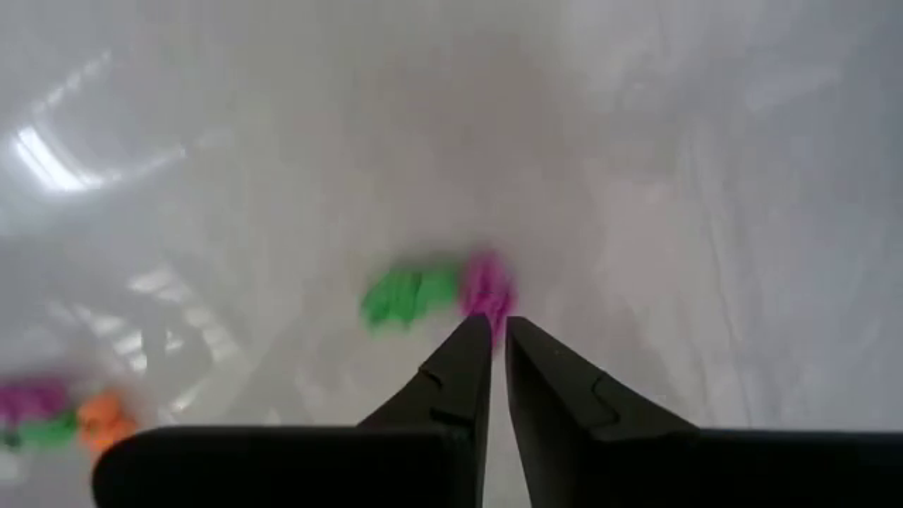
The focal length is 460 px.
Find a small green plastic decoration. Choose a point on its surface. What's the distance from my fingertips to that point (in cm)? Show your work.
Where the fingertips would meet: pixel (498, 332), depth ≈ 10.9 cm
Small green plastic decoration: pixel (415, 289), depth ≈ 15.0 cm
Ahead = object depth - fingertip depth = 15.0 - 10.9 = 4.1 cm
Right of the fingertips ≈ -2.3 cm
Down from the fingertips ≈ -0.7 cm
Distance = √(ahead² + right² + down²) = √(4.1² + (-2.3)² + (-0.7)²) = 4.8 cm
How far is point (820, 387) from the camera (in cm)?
15.7
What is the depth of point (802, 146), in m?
0.121
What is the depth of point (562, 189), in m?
0.133
